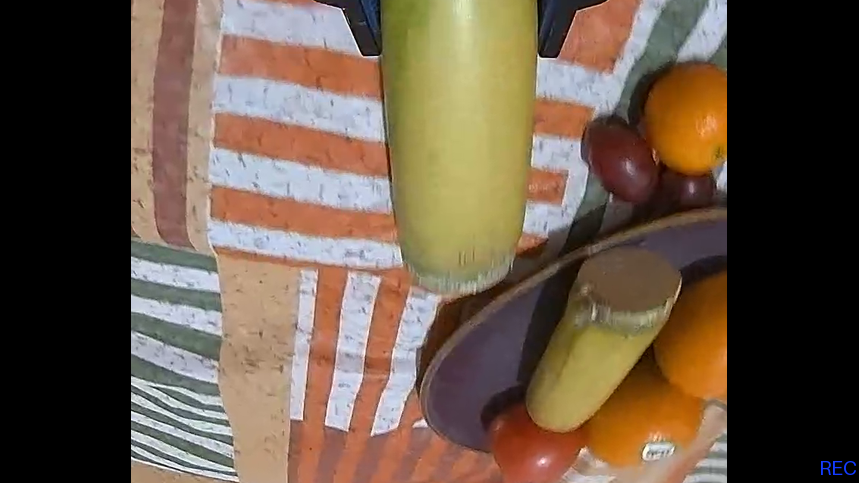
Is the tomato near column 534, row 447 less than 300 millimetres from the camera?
Yes.
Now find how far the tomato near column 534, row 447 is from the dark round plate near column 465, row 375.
That's roughly 54 millimetres.
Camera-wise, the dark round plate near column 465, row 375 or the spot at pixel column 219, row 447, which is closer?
The closer one is the dark round plate near column 465, row 375.
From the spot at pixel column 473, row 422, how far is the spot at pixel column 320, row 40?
193 millimetres
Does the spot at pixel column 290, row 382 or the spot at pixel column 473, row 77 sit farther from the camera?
It's the spot at pixel column 290, row 382.
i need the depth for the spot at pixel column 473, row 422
Estimated at 229 millimetres.
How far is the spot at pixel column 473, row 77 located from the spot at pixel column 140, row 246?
roughly 147 millimetres
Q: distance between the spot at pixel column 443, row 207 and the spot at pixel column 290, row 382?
126 millimetres or so.
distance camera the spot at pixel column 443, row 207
Looks like 118 millimetres.
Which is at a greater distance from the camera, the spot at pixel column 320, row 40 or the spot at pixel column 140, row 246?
The spot at pixel column 140, row 246 is deeper.
